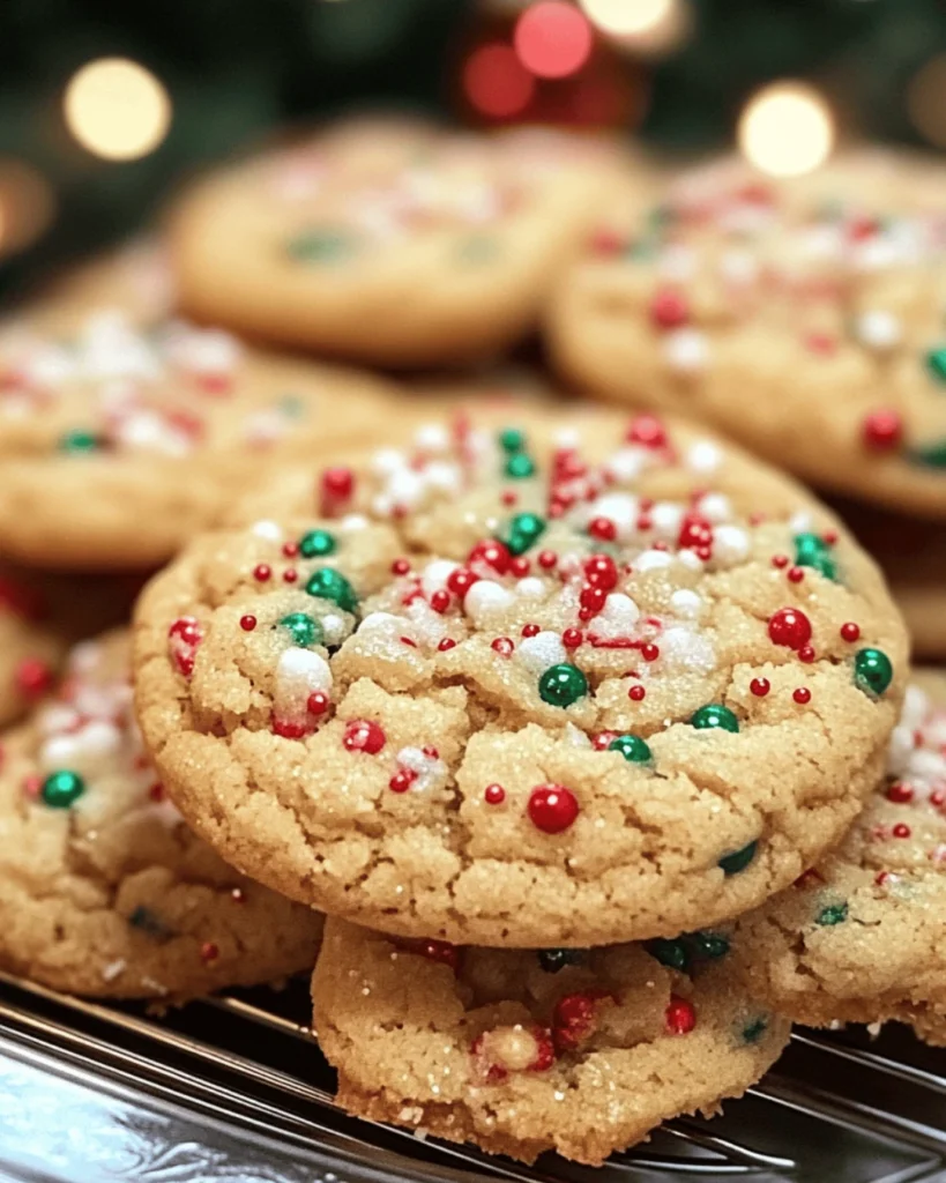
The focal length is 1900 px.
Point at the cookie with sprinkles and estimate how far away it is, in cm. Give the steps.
Location: (527, 683)
Edge pixels: (142, 694), (904, 666)
Apparent size = sqrt((904 - 142)^2 + (694 - 666)^2) = 763 px
Physical size ≈ 7.4 cm
Distance = focal length * physical size / apparent size = 1900 * 7.4 / 763 = 18.4 cm
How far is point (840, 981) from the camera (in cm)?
18.2
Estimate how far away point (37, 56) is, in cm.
26.7
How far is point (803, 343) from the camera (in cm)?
22.0
